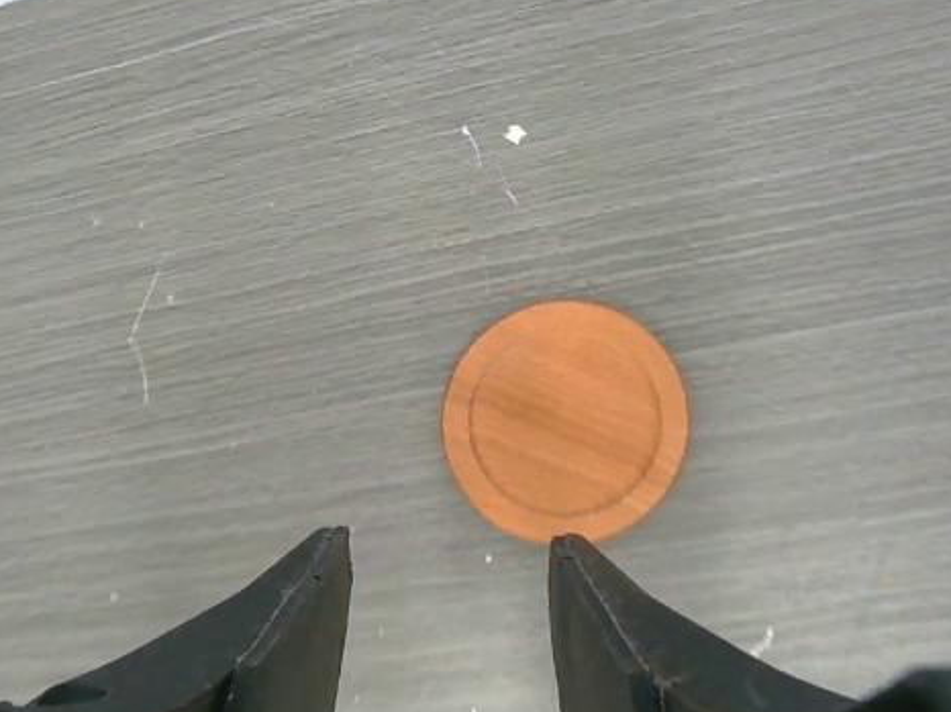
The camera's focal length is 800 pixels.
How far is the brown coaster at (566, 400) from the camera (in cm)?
28.7
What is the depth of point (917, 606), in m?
0.275
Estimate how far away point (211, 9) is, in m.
0.333
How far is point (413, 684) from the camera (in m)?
0.302
